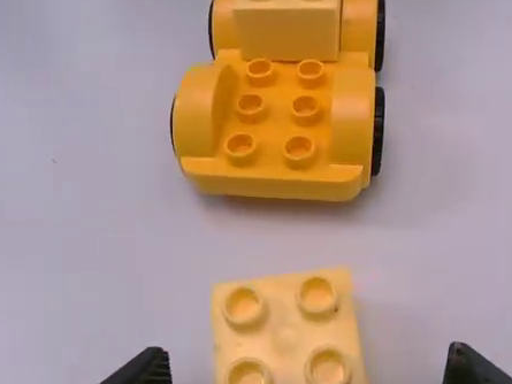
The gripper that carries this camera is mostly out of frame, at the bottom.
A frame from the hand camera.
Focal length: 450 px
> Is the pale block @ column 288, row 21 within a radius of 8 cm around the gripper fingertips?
no
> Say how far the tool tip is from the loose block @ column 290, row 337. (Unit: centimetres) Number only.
0.8
